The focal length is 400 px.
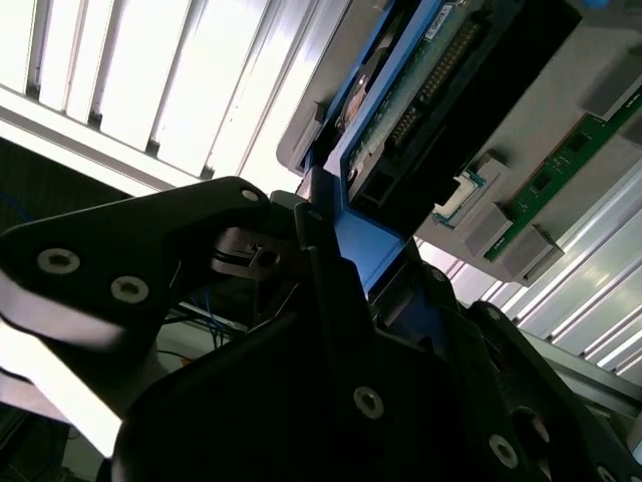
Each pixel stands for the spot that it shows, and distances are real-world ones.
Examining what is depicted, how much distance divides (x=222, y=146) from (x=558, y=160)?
217 mm

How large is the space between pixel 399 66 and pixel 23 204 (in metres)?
1.481

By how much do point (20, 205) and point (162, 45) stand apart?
4.363ft

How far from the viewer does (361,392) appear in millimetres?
65

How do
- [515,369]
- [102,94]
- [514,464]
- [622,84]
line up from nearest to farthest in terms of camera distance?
[514,464] < [515,369] < [622,84] < [102,94]

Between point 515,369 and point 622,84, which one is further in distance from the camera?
point 622,84

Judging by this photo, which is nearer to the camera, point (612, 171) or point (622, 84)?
point (622, 84)

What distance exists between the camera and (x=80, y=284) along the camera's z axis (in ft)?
0.206

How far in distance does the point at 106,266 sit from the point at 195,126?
8.39 inches

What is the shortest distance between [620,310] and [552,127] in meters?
0.182

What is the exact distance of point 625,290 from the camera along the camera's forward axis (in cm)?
31.2

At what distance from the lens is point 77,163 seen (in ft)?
0.903

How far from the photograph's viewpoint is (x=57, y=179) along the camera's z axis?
3.918 ft

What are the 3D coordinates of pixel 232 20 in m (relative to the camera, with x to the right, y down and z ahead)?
(-0.050, -0.126, 0.227)

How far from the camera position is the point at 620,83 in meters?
0.219

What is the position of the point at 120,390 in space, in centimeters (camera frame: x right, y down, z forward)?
(-3.1, 2.4, 6.2)

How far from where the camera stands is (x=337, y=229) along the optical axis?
0.120m

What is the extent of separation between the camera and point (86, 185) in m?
1.199

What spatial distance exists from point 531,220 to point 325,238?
19.6 centimetres

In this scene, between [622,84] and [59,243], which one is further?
[622,84]

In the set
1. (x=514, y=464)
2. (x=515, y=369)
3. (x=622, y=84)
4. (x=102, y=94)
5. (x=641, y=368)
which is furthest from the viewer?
(x=641, y=368)

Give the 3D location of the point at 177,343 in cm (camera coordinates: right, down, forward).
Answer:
(-48.1, 35.3, 133.3)

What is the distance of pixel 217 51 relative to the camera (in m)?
0.236
